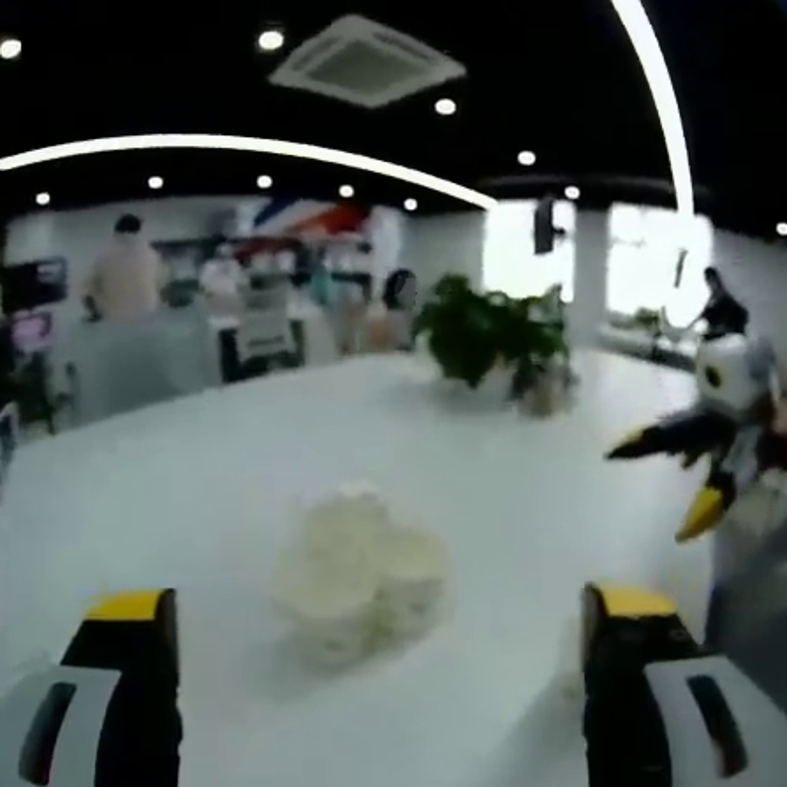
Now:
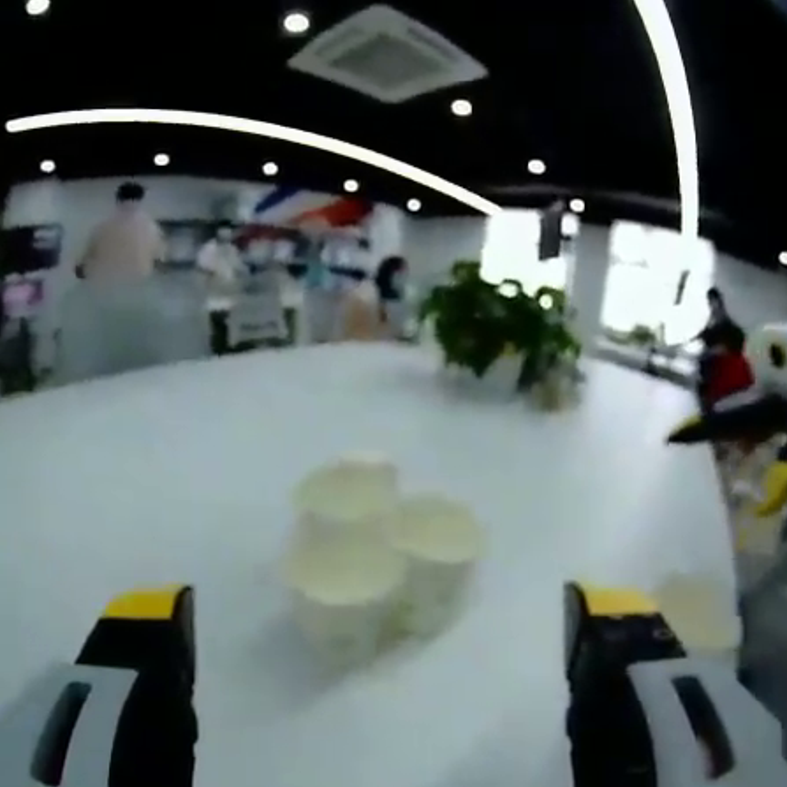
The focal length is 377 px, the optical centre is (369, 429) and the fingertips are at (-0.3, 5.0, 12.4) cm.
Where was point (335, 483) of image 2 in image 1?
[319, 513]
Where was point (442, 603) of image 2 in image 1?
[418, 612]
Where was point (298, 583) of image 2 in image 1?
[287, 597]
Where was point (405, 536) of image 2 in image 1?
[379, 558]
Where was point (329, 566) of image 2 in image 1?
[314, 583]
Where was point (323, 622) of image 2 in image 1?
[310, 630]
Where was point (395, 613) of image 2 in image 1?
[377, 621]
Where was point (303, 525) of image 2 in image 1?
[297, 544]
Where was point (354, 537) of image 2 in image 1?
[338, 562]
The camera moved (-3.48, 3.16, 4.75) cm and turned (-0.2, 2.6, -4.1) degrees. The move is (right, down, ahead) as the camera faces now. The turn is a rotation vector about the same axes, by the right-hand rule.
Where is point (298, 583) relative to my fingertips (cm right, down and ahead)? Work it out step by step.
Same point in image 1: (287, 597)
Lens distortion: too large to triangulate
Estimated depth ≈ 18.8 cm
Right of the camera ≈ -3.8 cm
Down from the camera ≈ 8.3 cm
Offset = (right, down, depth) - fingertips = (-3.8, 8.3, 18.8) - (-0.3, 5.0, 12.4) = (-3.5, 3.3, 6.4) cm
Between the fingers? no
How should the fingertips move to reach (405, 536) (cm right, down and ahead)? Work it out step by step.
Same point in image 1: (379, 558)
Lens distortion: small
Corrected for the turn = (379, 558) rotated by (0.2, -2.6, 4.1) degrees = (353, 556)
Parallax in x = 353 - 405 = -52 px
Pixels from centre = 353 - 369 = -16 px
Depth = (focal length * move right - pixels from centre * move ahead) / parallax = (377 * (-3.48) - (-16) * 4.75) / (-52) = (-1311.96 - (-76)) / (-52) = -1235.96 / (-52) = 23.8 cm
Right of the camera ≈ 2.4 cm
Down from the camera ≈ 6.9 cm
Offset = (right, down, depth) - fingertips = (2.4, 6.9, 23.8) - (-0.3, 5.0, 12.4) = (2.7, 1.9, 11.4) cm
Between the fingers? no
